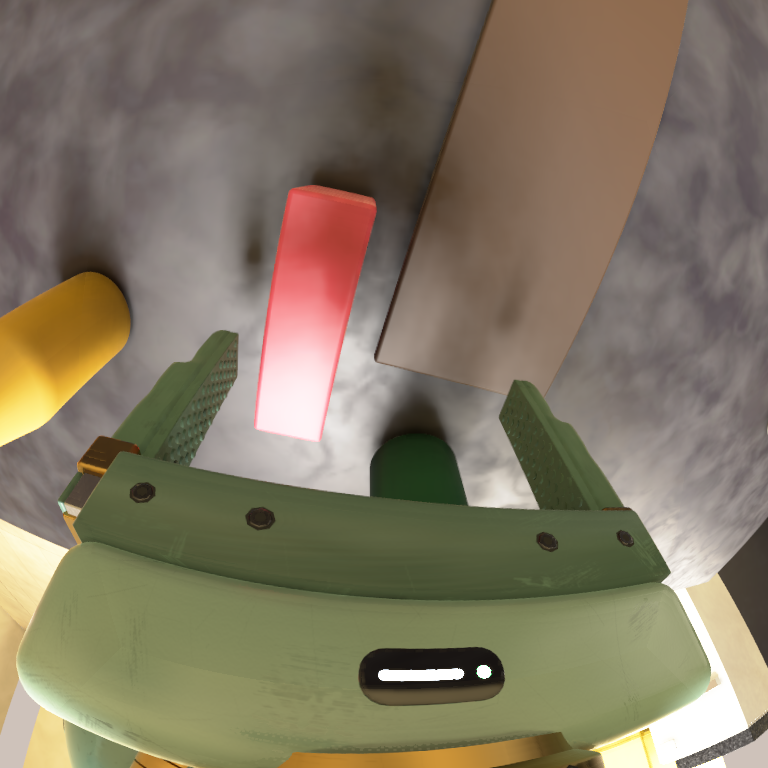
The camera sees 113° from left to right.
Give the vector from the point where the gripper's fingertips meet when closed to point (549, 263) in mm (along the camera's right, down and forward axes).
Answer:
(82, -55, 16)

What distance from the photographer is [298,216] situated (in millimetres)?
118

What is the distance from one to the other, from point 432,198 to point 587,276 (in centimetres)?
8.7

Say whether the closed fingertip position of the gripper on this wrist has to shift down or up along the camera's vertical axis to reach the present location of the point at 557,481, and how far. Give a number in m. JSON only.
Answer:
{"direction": "down", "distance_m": 0.033}

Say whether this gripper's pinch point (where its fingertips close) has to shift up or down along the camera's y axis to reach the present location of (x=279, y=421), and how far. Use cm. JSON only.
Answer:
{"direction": "down", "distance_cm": 1.8}

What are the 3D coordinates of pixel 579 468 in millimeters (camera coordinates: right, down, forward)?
(60, 26, 106)

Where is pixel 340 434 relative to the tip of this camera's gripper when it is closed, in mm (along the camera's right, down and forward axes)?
(-23, 32, 73)

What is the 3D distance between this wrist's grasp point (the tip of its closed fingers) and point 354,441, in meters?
0.09

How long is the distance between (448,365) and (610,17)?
0.20 meters

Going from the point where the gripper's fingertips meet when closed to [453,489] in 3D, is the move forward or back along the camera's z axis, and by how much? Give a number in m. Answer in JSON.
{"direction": "forward", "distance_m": 0.037}

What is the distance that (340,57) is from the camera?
12.6 centimetres

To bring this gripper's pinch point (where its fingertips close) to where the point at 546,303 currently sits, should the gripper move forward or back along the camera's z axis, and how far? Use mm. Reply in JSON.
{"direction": "forward", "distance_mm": 27}

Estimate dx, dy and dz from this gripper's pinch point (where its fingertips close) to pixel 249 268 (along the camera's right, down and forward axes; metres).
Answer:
(-0.062, -0.053, 0.021)

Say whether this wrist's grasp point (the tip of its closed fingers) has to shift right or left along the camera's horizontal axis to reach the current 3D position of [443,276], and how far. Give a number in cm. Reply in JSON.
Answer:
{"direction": "right", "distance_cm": 3.0}

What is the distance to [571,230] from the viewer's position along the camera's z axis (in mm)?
160

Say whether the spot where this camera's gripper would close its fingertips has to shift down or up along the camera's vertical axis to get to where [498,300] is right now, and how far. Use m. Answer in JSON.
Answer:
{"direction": "up", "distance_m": 0.037}

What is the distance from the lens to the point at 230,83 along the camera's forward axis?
12.8 cm

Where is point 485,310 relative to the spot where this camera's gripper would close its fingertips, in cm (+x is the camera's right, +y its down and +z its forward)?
(5.2, -3.3, 2.8)

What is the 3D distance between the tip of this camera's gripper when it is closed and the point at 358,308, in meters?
0.05

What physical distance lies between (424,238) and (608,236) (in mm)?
94
